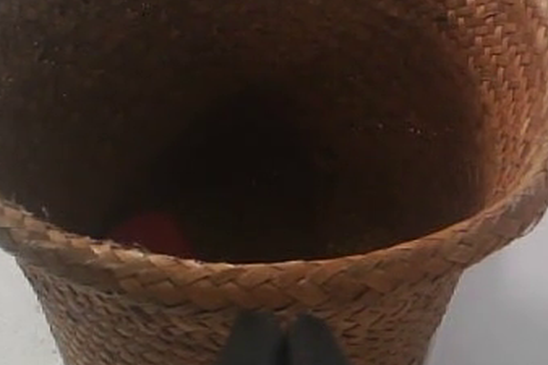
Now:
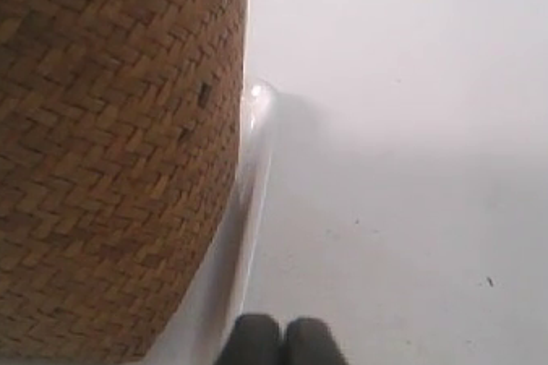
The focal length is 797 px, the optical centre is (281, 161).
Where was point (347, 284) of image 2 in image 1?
out of view
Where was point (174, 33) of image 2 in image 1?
[402, 340]
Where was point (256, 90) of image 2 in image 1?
hidden
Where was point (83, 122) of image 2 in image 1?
out of view
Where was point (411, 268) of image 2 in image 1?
out of view
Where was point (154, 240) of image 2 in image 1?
out of view
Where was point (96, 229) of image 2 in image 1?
out of view
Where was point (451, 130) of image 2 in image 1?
out of view
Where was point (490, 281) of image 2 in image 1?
out of view
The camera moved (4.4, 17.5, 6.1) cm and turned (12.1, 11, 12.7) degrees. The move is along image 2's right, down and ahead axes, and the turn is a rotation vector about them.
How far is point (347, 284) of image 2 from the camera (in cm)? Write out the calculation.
In image 1: out of view, so can't triangulate
Depth by eye ≈ 34.8 cm
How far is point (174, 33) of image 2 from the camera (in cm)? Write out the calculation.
In image 1: (402, 340)
Lens distortion: small
Without the rotation = (402, 340) rotated by (-12.1, -11, -12.7) degrees = (309, 507)
Disparity in y = 507 − 33 = 474 px
Pixels from centre = 507 − 161 = 346 px
Depth = (focal length × move down − pixels from centre × move ahead) ÷ disparity = (797 × 17.5 − 346 × 6.1) ÷ 474 = (13947.5 − 2110.6) ÷ 474 = 11836.9 ÷ 474 = 25.0 cm
